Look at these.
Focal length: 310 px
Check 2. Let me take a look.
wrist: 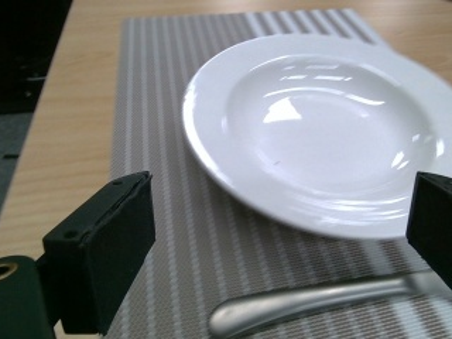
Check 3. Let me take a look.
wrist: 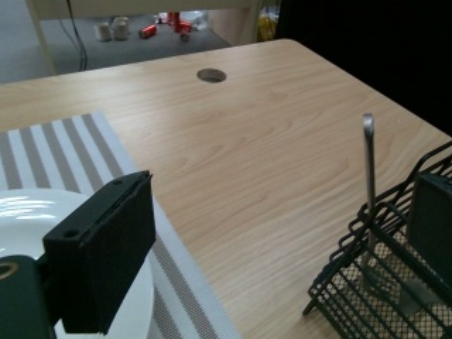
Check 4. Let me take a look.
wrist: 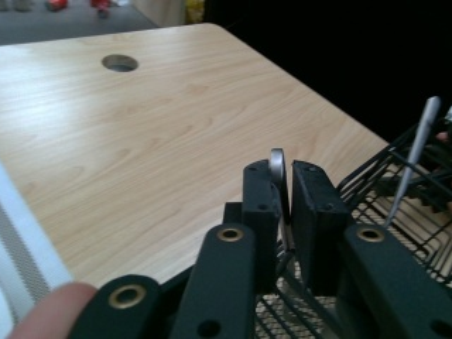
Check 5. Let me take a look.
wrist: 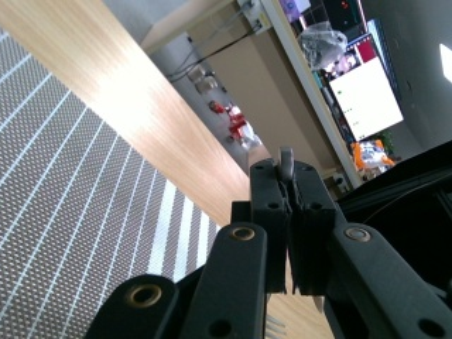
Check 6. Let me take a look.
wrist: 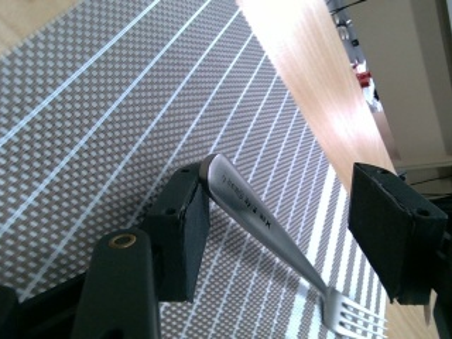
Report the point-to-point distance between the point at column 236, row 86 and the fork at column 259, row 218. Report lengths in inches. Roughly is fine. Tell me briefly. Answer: Best guess: 3 in.
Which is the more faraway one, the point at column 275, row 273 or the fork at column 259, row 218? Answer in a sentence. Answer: My answer is the point at column 275, row 273.
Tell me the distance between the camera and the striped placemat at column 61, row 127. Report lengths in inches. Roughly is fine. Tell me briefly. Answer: Approximately 3 in.
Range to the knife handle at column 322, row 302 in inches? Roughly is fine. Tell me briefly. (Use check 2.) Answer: Estimated at 6 in.
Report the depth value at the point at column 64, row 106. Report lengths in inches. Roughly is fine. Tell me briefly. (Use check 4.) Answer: 15 in, roughly.
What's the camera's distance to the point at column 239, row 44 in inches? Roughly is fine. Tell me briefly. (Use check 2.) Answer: About 10 in.
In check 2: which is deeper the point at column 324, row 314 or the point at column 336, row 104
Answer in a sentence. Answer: The more distant is the point at column 336, row 104.
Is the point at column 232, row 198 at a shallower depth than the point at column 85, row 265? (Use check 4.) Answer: No.
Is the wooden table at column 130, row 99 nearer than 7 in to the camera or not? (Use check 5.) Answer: No.
